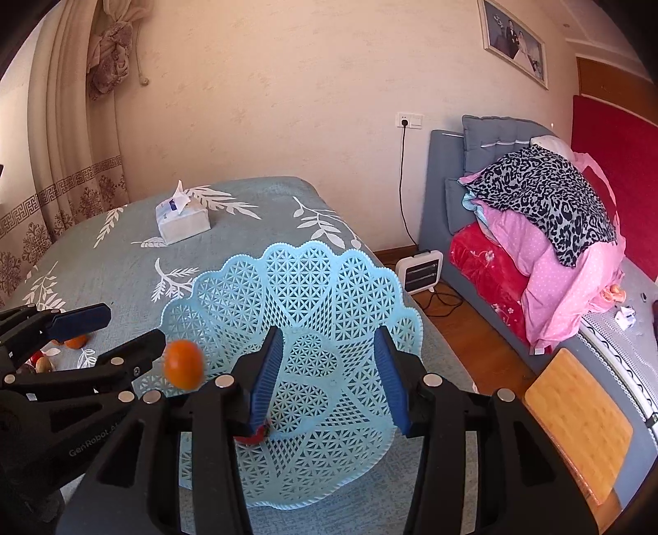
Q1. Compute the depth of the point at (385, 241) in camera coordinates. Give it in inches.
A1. 63.0

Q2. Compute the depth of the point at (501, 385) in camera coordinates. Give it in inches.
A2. 33.2

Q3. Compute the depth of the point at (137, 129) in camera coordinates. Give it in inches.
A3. 32.1

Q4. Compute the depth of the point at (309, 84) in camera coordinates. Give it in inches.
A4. 38.6

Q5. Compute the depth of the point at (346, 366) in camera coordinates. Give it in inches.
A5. 7.6

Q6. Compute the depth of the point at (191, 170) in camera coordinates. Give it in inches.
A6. 40.5

